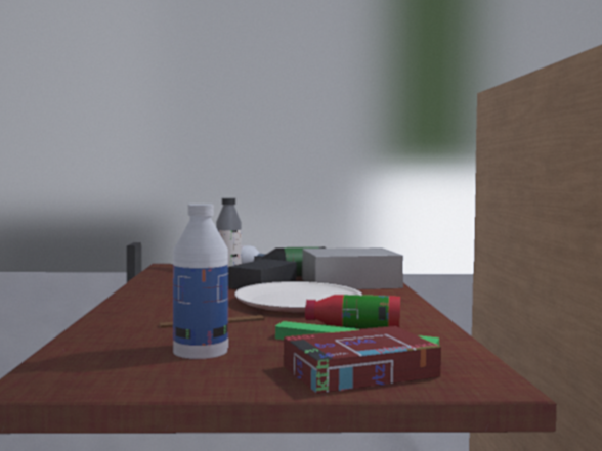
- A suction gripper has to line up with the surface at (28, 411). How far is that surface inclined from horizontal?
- approximately 90 degrees
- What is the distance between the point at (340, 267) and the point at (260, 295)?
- approximately 0.17 m
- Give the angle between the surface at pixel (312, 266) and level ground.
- approximately 90 degrees
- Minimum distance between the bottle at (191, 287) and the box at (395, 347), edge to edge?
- approximately 0.08 m
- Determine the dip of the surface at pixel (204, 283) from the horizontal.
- approximately 90 degrees
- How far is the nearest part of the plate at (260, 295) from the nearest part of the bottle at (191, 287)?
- approximately 0.17 m
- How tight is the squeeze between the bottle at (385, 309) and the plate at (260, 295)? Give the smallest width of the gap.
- approximately 0.03 m
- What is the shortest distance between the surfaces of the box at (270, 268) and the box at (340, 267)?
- approximately 0.02 m
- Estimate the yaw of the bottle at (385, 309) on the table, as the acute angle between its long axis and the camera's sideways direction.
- approximately 8 degrees
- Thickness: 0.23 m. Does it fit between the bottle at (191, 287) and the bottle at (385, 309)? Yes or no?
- no
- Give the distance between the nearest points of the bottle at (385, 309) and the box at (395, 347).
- approximately 0.09 m
